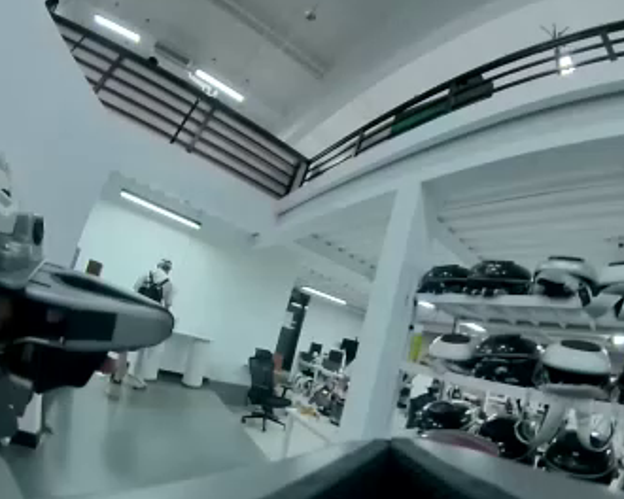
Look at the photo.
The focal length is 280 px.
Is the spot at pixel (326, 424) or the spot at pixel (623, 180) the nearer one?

the spot at pixel (623, 180)

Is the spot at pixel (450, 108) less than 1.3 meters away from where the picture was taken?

no

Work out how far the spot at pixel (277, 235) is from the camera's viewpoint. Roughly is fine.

4.0 meters

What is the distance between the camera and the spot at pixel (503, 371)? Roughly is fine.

1.0 meters

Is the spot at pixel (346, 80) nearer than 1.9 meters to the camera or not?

no

